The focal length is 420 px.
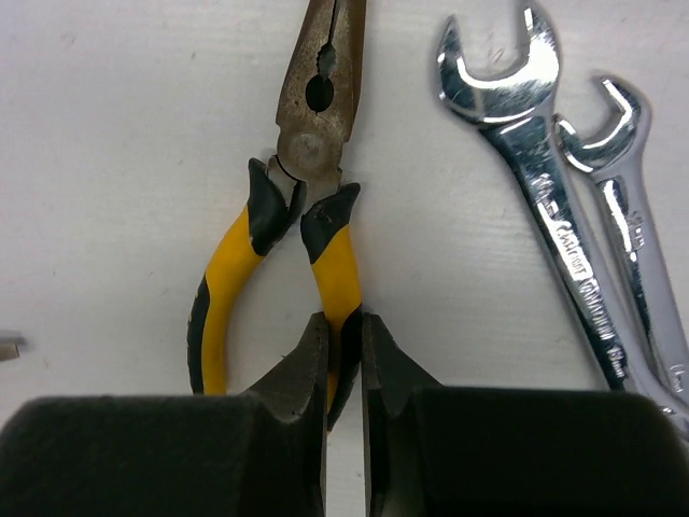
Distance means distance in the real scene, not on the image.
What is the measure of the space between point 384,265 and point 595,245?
65 mm

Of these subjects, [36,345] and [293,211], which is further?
[36,345]

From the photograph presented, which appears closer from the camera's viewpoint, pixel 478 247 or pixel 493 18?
pixel 493 18

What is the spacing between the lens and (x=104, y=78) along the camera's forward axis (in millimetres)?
126

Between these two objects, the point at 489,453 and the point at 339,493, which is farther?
the point at 339,493

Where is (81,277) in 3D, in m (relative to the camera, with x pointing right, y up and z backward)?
(-0.097, -0.006, -0.152)

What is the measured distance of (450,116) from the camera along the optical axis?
122 mm

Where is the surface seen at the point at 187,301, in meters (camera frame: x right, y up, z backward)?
(-0.058, -0.014, -0.152)

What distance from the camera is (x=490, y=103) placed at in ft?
0.384

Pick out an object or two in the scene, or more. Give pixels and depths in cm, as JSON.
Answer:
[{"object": "pliers", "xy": [312, 215], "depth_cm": 12.3}]

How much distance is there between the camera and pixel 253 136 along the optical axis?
128mm

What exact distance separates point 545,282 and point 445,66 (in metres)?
0.075

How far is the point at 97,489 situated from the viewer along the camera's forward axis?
1.19 inches

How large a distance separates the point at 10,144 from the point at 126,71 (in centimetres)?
4.9

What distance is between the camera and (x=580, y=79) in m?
0.115

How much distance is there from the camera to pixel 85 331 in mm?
160

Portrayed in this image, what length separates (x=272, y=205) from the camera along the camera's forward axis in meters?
0.122

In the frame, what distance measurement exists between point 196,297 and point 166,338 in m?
0.032
